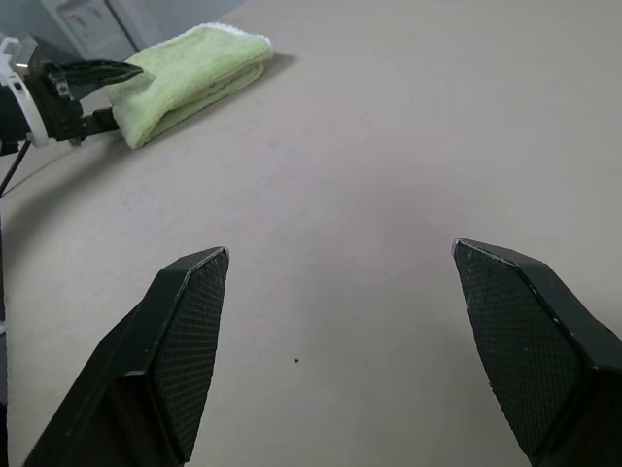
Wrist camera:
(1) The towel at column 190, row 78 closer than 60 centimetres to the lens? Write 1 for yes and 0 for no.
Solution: 1
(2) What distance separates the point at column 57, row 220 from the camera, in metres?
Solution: ~0.332 metres
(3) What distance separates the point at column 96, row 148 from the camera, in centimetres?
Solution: ~40.7 centimetres
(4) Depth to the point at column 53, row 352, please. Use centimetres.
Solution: ~22.2 centimetres
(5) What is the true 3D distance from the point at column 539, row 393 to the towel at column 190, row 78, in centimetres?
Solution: ~37.5 centimetres
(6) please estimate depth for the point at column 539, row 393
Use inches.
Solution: ~2.6 inches
